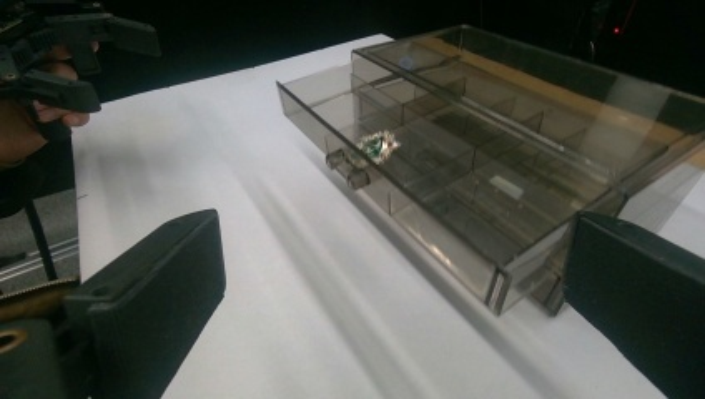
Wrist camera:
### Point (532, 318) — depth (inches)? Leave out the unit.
9.1

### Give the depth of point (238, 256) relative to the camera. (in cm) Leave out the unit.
27.8

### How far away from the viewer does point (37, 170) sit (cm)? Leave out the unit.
37.9

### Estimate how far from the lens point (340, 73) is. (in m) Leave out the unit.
0.307

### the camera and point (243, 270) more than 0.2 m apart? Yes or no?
yes

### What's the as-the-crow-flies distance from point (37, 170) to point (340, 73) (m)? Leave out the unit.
0.339

